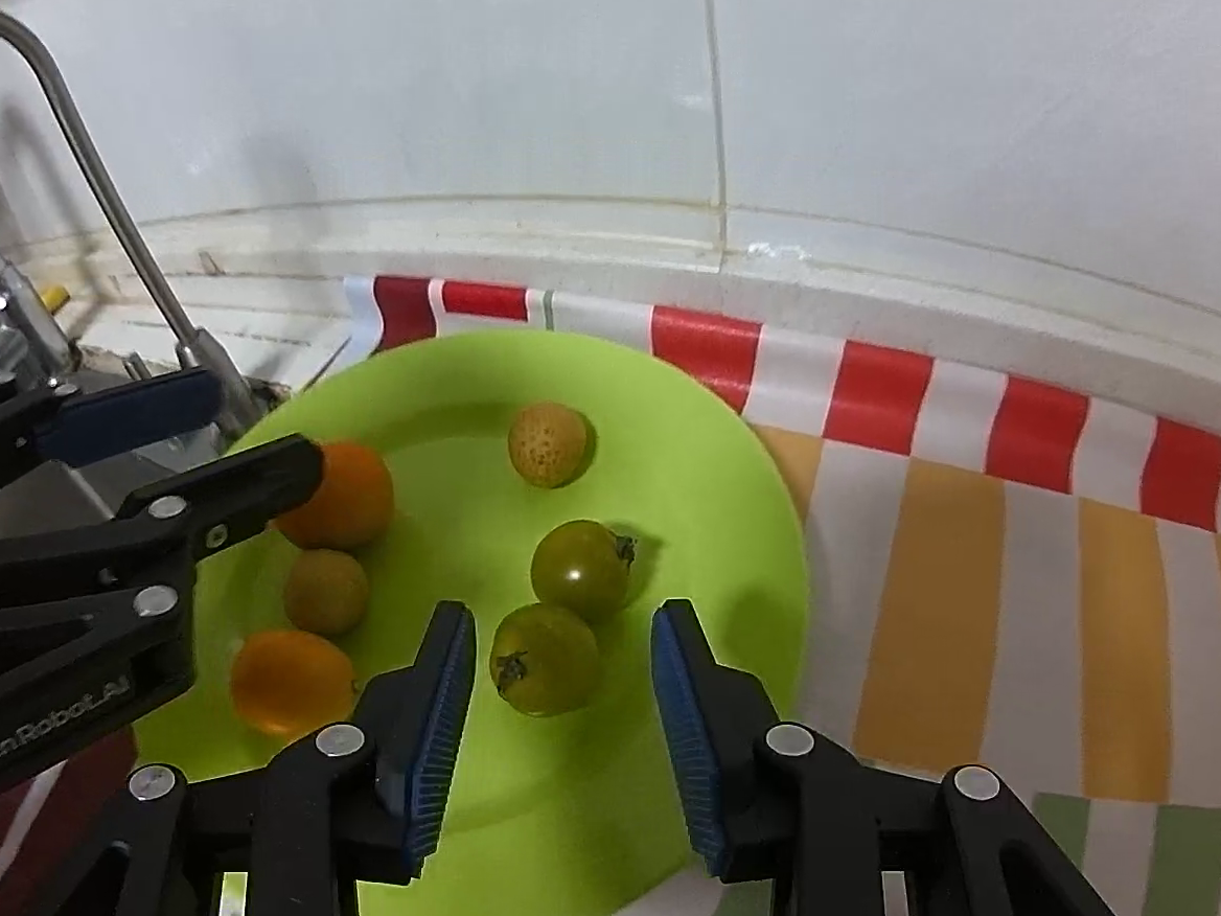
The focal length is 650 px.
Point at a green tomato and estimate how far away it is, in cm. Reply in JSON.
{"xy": [579, 568], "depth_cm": 16.7}
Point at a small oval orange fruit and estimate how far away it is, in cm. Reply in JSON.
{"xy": [352, 507], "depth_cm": 19.1}
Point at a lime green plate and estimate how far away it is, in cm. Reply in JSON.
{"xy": [561, 823], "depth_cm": 13.5}
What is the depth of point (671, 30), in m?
0.175
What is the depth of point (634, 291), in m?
0.243
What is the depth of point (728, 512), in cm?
18.4
